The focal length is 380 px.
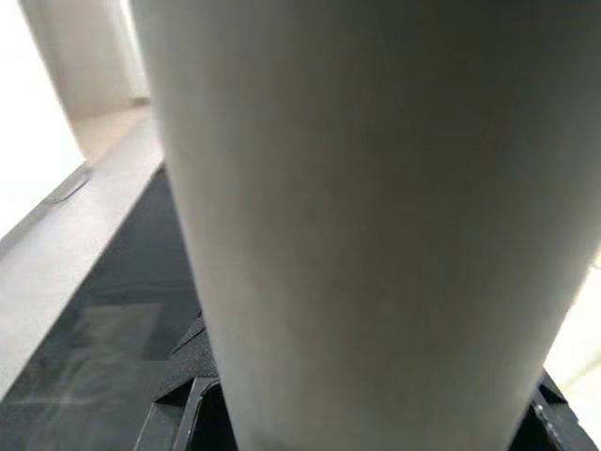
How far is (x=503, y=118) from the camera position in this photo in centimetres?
3.4

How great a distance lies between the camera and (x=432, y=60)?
0.103 ft

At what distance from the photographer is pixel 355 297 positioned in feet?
0.144

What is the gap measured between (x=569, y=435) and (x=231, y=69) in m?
0.072

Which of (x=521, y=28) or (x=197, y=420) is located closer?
(x=521, y=28)

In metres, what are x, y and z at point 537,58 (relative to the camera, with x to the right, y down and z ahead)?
(0.019, -0.013, 0.031)

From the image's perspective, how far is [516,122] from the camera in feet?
0.112

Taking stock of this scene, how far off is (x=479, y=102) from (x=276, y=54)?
18 millimetres

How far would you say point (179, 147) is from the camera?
40mm

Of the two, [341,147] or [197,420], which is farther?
[197,420]

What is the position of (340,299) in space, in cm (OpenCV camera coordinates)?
(0.4, 0.9, 4.4)

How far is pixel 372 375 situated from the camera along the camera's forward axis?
2.01 inches

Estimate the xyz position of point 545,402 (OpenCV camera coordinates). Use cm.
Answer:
(3.9, 2.9, 6.2)

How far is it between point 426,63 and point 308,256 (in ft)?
0.073

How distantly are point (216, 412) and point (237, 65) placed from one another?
5.5 cm

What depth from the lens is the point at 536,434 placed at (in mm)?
62

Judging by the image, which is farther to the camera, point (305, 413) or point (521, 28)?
point (305, 413)

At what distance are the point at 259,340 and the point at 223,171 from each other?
25 mm

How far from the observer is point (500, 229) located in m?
0.039

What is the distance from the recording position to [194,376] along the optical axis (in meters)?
0.062
